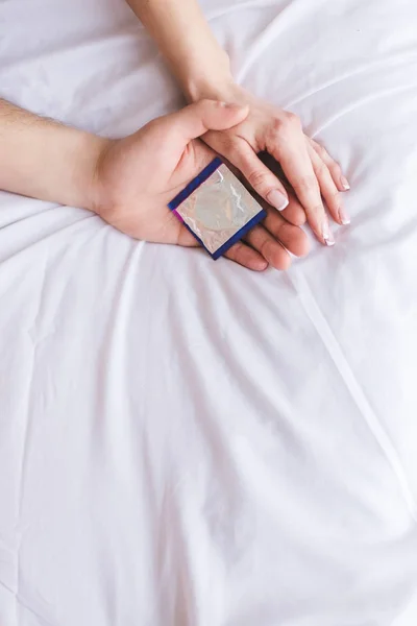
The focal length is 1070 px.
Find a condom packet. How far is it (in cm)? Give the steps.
Pixel: (217, 209)
Opposite edges: (197, 175), (236, 242)
Size in the image = √((236 - 197)² + (242 - 175)²) = 78 px
Physical size ≈ 5.6 cm
Depth = focal length · physical size / size in the image = 1070 · 5.6 / 78 = 76.8 cm
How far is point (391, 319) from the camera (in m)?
0.705
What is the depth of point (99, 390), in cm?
72.0
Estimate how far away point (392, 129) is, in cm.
76.0
